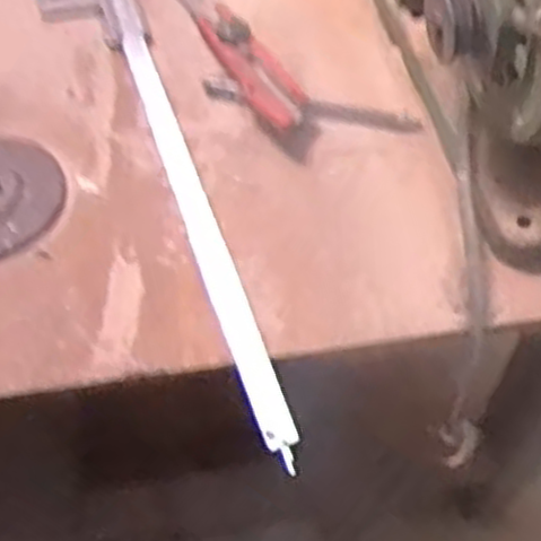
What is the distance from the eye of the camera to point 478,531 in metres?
1.130

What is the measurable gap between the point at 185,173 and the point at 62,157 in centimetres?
8.4

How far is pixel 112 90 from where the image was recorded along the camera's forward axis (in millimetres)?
581

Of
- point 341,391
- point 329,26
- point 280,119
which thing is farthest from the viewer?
point 341,391

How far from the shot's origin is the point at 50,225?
20.92 inches

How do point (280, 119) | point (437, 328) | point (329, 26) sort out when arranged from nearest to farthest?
point (437, 328)
point (280, 119)
point (329, 26)

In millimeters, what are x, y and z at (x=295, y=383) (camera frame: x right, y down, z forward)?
(28, 127, 984)

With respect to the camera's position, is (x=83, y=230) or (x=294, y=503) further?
(x=294, y=503)

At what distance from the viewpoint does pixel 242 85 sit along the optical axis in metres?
0.560

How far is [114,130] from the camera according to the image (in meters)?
0.565

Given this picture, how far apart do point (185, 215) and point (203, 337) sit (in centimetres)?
7.9

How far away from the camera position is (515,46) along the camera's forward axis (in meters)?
0.425

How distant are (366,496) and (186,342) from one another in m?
0.664

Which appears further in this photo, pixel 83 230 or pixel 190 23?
pixel 190 23

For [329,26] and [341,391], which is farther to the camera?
[341,391]

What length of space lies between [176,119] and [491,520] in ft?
2.609

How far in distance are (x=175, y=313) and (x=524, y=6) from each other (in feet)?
0.812

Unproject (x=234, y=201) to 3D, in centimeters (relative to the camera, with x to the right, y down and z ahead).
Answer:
(-2.2, -4.3, 53.2)

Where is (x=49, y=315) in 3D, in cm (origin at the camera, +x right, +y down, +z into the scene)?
(-12.7, 2.6, 49.8)

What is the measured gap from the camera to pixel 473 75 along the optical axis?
19.78 inches

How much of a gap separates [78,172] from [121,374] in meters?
0.140

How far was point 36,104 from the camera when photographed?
1.885 ft

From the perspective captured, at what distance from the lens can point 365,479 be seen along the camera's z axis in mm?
1074
